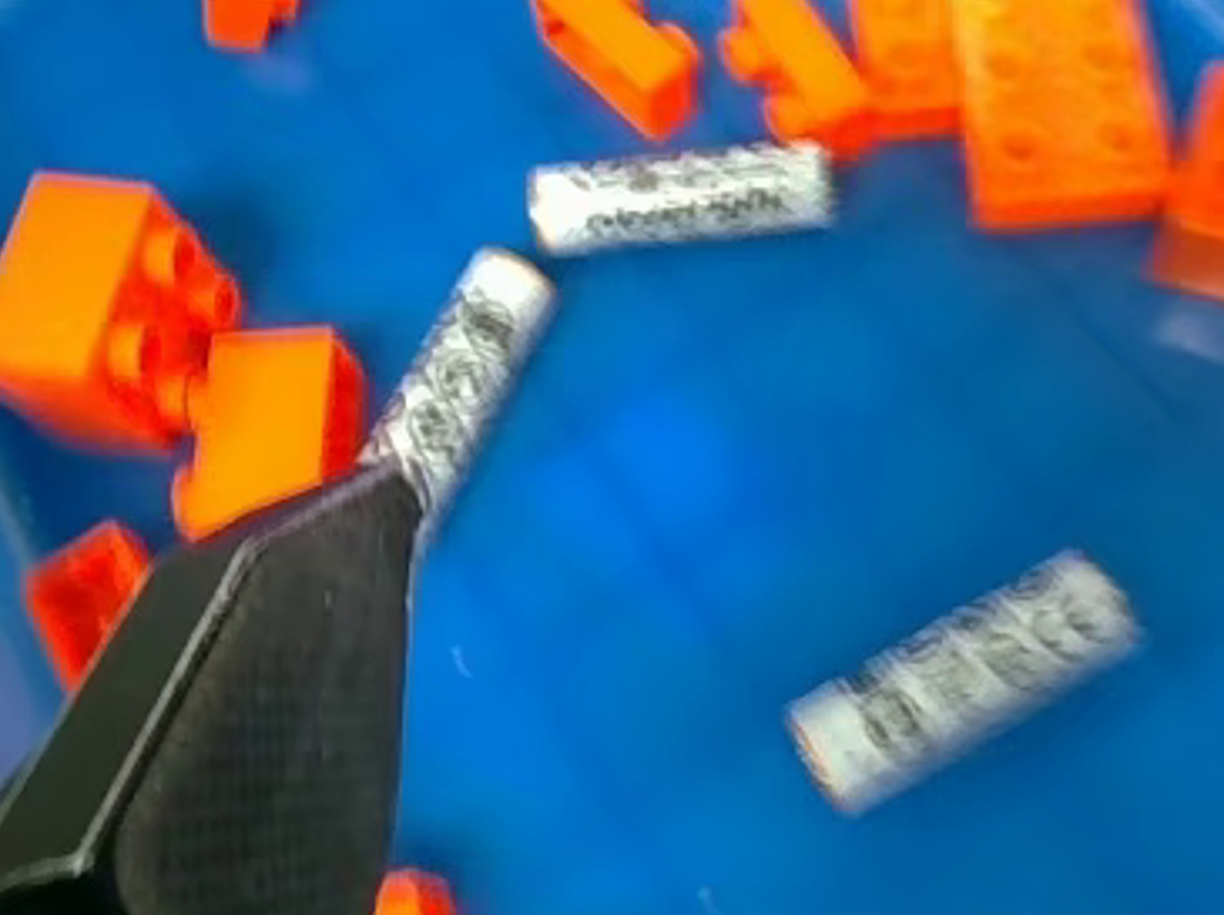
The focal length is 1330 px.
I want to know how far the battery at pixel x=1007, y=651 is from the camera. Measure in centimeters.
~18 cm
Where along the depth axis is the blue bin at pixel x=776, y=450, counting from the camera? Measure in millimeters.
~201 mm
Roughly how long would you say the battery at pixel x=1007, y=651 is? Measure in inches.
~2 in
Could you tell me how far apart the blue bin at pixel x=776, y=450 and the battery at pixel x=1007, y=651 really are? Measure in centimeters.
~4 cm
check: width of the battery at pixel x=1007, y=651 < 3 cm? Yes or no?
yes
